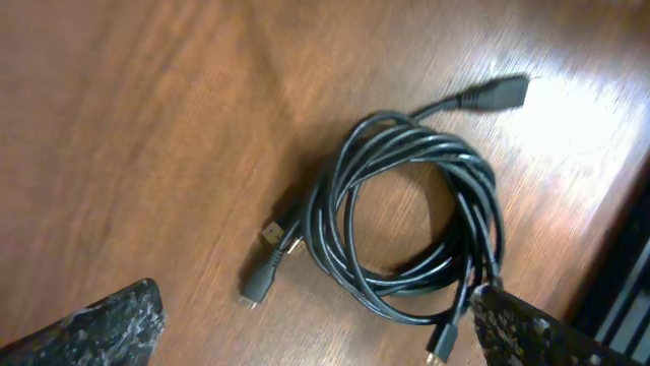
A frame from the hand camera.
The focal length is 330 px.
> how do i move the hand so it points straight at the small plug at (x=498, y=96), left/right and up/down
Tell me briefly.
You'd go 11.2 cm to the right and 3.0 cm up.
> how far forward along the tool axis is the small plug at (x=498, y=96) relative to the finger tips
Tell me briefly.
Roughly 14.5 cm ahead of the tips.
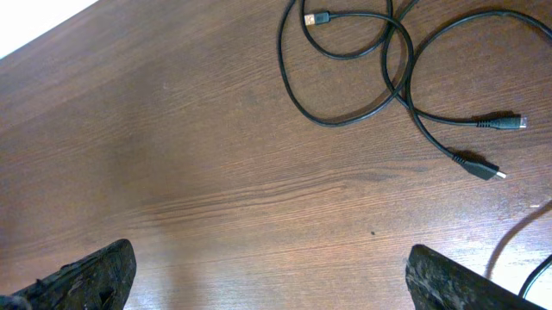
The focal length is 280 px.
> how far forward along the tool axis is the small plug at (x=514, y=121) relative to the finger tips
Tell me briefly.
Roughly 22.2 cm ahead of the tips.
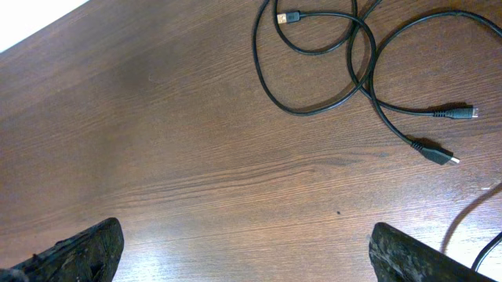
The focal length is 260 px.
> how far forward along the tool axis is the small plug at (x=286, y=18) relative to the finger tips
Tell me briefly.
Roughly 33.8 cm ahead of the tips.
